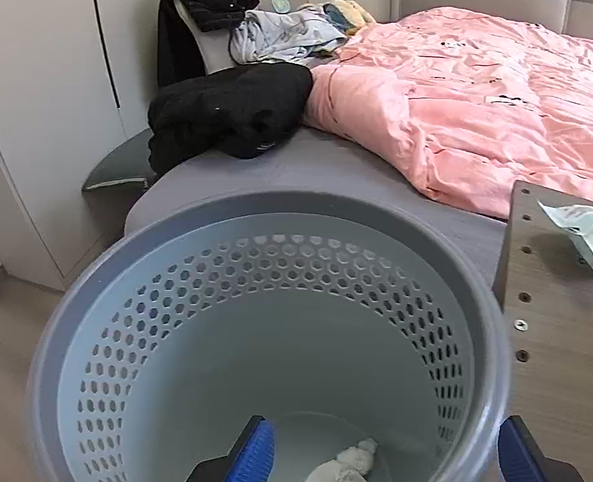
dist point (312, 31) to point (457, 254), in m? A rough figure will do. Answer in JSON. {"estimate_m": 1.43}
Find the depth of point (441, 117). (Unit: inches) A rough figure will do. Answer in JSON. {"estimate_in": 27}
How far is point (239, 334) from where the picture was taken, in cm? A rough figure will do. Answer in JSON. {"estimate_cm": 35}
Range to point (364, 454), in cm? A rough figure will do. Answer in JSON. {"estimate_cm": 35}
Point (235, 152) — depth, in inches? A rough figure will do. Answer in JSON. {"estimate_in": 28}
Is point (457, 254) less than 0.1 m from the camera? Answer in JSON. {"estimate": false}
